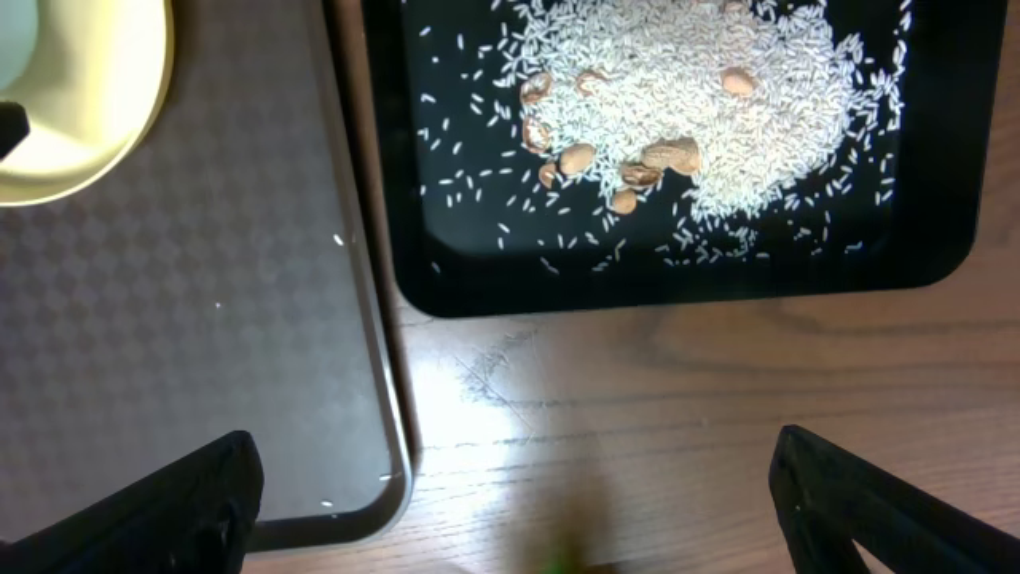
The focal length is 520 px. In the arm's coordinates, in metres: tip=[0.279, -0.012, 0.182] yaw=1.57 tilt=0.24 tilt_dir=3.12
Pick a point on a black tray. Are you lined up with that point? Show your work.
Black tray: at (462, 279)
Where the gripper would land: (506, 282)
Gap right in the picture: about -0.024 m
Gap up in the picture: about 0.001 m
Picture right, in the arm's axes = (cos(yaw), sin(yaw)) = (cos(1.57), sin(1.57)) = (0.001, 1.000)
Picture up, in the arm's axes = (-sin(yaw), cos(yaw)) = (-1.000, 0.001)
Move = gap right * picture right + gap up * picture up = -0.024 * (0.001, 1.000) + 0.001 * (-1.000, 0.001) = (-0.001, -0.024) m
Goal = tip + move = (0.279, -0.012) + (-0.001, -0.024) = (0.278, -0.036) m
Length of the move = sqrt((-0.001)^2 + (-0.024)^2) = 0.024 m
Lined up (within 0.02 m)? 0.024 >= 0.02, so no
